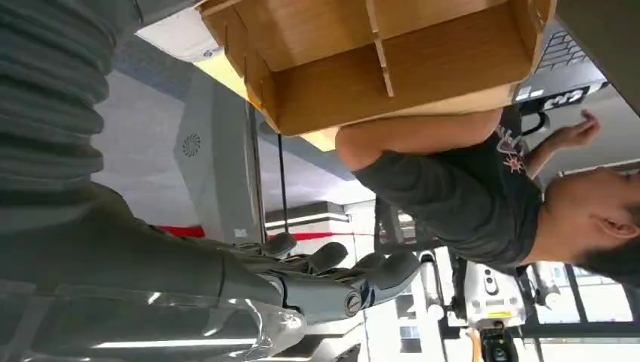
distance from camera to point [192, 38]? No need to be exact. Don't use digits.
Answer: twenty-nine centimetres
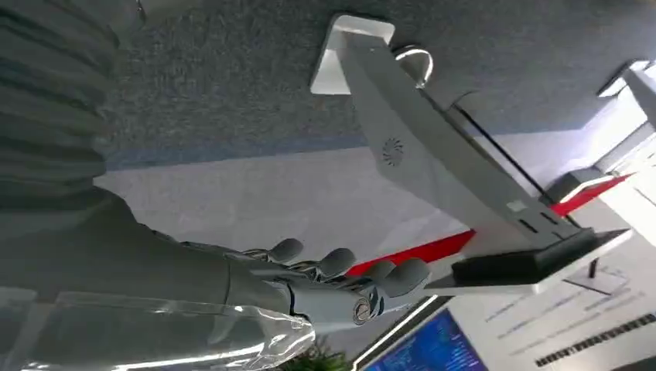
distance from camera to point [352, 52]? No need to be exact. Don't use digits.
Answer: one hundred twelve centimetres
